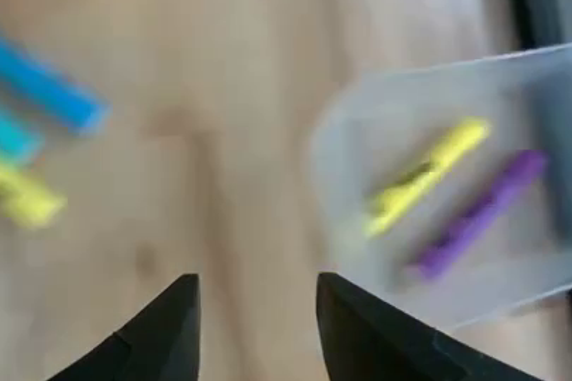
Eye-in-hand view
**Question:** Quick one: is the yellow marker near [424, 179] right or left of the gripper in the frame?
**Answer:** right

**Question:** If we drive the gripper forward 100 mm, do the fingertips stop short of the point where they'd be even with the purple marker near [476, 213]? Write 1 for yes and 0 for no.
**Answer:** 1

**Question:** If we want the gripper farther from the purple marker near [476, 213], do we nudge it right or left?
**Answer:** left

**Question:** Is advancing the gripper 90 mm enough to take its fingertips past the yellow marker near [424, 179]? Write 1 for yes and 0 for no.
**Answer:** 0

